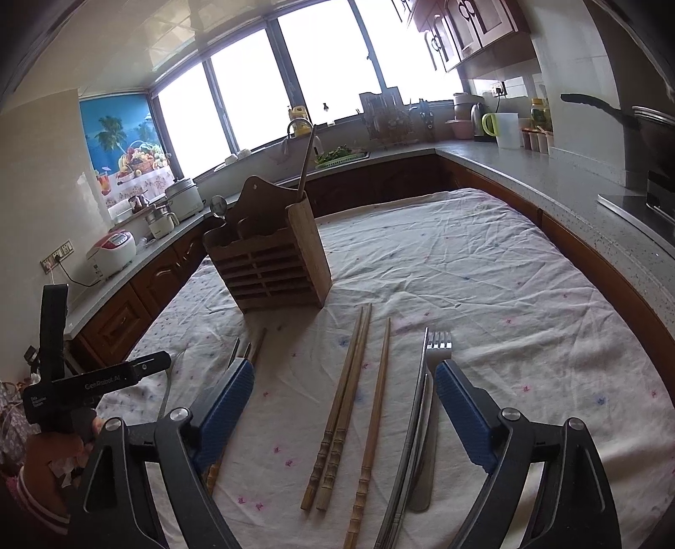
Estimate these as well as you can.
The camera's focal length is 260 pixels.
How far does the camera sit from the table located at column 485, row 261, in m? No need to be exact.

approximately 0.32 m

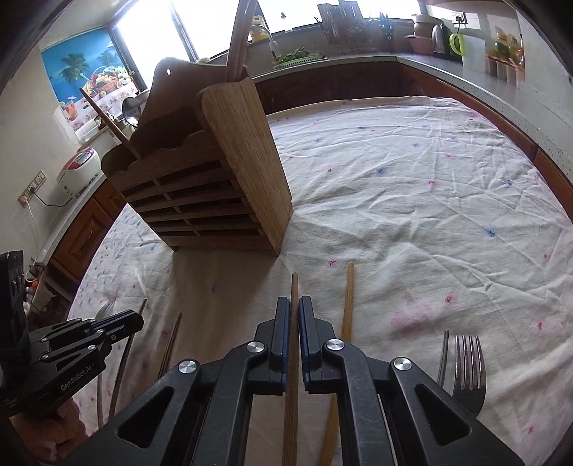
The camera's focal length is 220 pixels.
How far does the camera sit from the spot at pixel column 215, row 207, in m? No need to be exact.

approximately 0.16 m

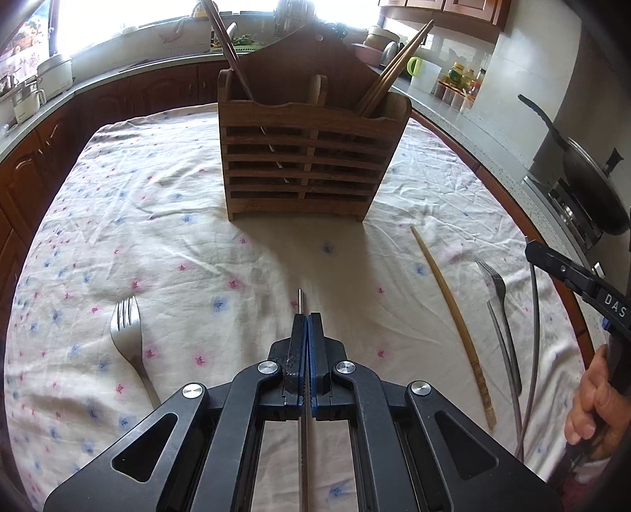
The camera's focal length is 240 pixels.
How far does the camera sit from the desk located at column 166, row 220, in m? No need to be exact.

approximately 0.21 m

